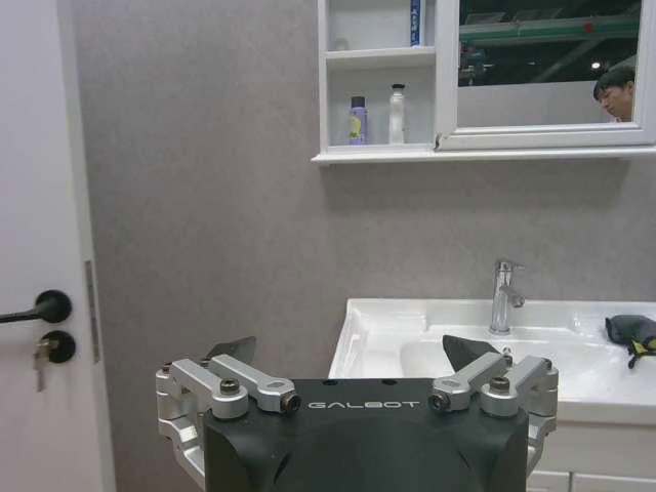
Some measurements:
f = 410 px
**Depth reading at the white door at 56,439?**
60cm.

